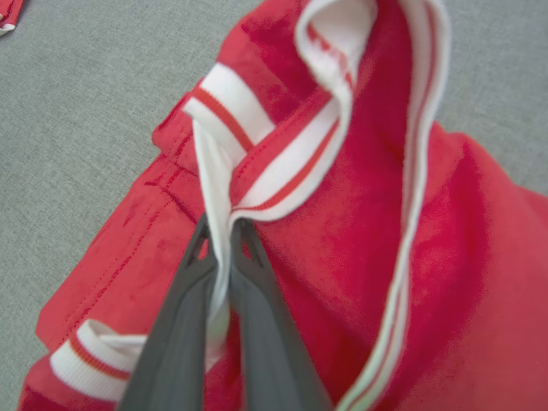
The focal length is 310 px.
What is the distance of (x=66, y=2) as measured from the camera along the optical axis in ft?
0.701

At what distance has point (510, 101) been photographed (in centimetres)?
15.9

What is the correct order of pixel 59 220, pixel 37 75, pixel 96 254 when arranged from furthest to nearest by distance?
pixel 37 75, pixel 59 220, pixel 96 254

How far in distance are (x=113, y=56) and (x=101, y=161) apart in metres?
0.077

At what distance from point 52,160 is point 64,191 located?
24 mm

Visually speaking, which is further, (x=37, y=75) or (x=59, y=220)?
(x=37, y=75)

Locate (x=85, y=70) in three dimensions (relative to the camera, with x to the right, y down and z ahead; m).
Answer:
(-0.122, -0.089, 0.186)

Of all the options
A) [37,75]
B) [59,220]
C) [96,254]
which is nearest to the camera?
[96,254]

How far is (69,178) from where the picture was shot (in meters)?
0.161

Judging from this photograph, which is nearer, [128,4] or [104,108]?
[104,108]

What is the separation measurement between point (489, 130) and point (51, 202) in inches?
8.85

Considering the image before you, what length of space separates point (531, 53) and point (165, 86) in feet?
0.634

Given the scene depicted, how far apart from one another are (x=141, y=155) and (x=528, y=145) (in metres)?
0.183

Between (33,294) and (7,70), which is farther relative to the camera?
(7,70)

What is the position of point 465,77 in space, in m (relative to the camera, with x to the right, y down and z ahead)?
(0.094, -0.063, 0.165)

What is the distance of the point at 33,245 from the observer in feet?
0.500

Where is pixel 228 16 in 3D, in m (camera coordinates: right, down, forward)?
(-0.028, -0.119, 0.191)

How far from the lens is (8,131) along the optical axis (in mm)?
177

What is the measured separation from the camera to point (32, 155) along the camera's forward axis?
16.9 centimetres

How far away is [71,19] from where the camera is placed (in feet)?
0.674

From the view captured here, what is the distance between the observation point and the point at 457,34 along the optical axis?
6.95 inches

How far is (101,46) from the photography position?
0.192 meters

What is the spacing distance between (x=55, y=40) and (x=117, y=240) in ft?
0.573
